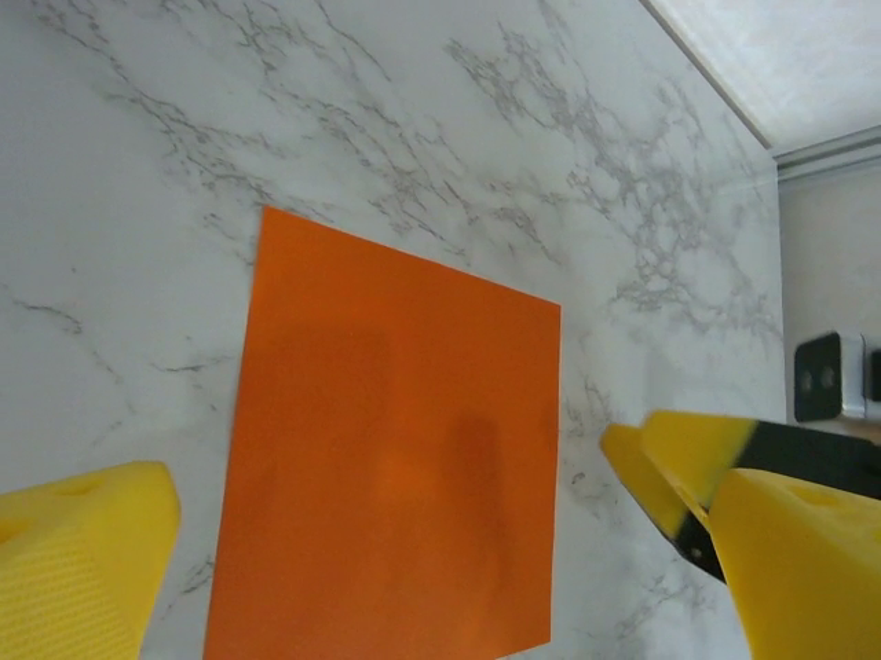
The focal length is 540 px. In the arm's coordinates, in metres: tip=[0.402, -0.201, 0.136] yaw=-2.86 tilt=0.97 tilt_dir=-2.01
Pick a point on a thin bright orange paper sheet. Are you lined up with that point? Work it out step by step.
Thin bright orange paper sheet: pixel (387, 528)
Going straight down, the gripper lands at: (196, 451)
Gap right in the picture: about 0.084 m
Gap up in the picture: about -0.037 m
Picture right, in the arm's axes = (cos(yaw), sin(yaw)) = (cos(-2.86), sin(-2.86)) = (-0.961, -0.278)
Picture up, in the arm's axes = (-sin(yaw), cos(yaw)) = (0.278, -0.961)
Move = gap right * picture right + gap up * picture up = 0.084 * (-0.961, -0.278) + (-0.037) * (0.278, -0.961) = (-0.091, 0.012) m
New position = tip + move = (0.402, -0.201) + (-0.091, 0.012) = (0.311, -0.189) m
Distance to move = sqrt((-0.091)^2 + 0.012^2) = 0.092 m
Lined up (within 0.02 m)? 0.092 >= 0.02, so no
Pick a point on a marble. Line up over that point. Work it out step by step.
Marble: pixel (533, 145)
Going straight down, the gripper lands at: (196, 451)
Gap right in the picture: about 0.186 m
Gap up in the picture: about 0.177 m
Picture right, in the arm's axes = (cos(yaw), sin(yaw)) = (cos(-2.86), sin(-2.86)) = (-0.961, -0.278)
Picture up, in the arm's axes = (-sin(yaw), cos(yaw)) = (0.278, -0.961)
Move = gap right * picture right + gap up * picture up = 0.186 * (-0.961, -0.278) + 0.177 * (0.278, -0.961) = (-0.130, -0.222) m
New position = tip + move = (0.402, -0.201) + (-0.130, -0.222) = (0.272, -0.423) m
Distance to move = sqrt((-0.130)^2 + (-0.222)^2) = 0.257 m
Already lined up (within 0.02 m)? 0.257 >= 0.02, so no
